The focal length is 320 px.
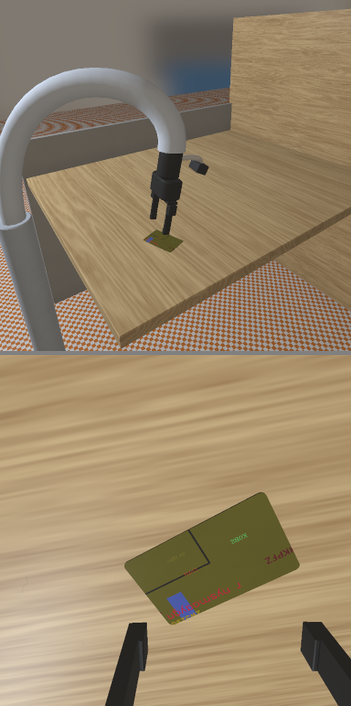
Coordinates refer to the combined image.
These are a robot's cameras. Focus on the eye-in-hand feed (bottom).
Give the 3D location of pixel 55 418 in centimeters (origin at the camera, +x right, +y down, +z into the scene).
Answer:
(-5.4, -5.0, 14.5)

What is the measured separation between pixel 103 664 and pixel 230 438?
167 millimetres

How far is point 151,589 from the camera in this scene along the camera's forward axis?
0.190 metres

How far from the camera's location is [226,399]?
143 millimetres

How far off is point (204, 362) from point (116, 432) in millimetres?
48

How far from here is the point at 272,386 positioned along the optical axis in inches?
5.57

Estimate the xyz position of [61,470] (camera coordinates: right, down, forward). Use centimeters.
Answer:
(-5.5, -2.9, 15.6)

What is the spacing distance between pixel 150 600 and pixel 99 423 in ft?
0.340

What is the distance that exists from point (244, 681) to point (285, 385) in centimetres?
19.2

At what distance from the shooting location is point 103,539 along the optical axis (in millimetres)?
174

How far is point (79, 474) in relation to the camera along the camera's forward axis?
157 millimetres

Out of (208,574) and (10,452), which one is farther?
(208,574)

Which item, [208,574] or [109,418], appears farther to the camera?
[208,574]

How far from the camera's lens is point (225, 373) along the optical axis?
0.139 metres

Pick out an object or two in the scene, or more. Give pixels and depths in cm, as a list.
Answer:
- card [215, 560]: 18.2 cm

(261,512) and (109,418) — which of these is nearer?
(109,418)

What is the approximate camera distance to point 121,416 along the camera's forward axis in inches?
5.73

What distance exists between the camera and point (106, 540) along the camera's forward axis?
17.5cm
